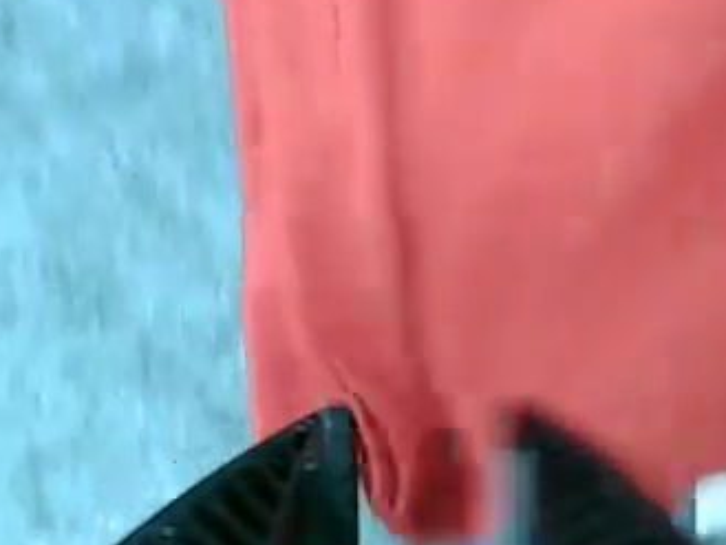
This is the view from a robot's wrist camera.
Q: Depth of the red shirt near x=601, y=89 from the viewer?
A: around 15.1 centimeters
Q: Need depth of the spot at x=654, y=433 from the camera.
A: around 15.0 centimeters
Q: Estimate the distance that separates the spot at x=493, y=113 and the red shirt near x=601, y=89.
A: around 1.7 centimeters
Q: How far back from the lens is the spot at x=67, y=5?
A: around 15.1 centimeters
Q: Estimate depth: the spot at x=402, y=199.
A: around 15.5 centimeters
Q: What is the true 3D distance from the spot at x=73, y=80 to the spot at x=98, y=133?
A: around 0.8 centimeters
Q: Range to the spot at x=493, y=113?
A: around 15.4 centimeters
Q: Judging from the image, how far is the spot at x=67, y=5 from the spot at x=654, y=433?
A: around 10.8 centimeters
